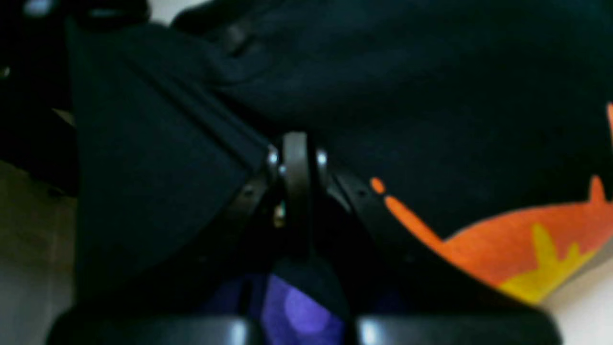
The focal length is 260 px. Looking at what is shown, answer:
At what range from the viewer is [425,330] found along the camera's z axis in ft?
0.12
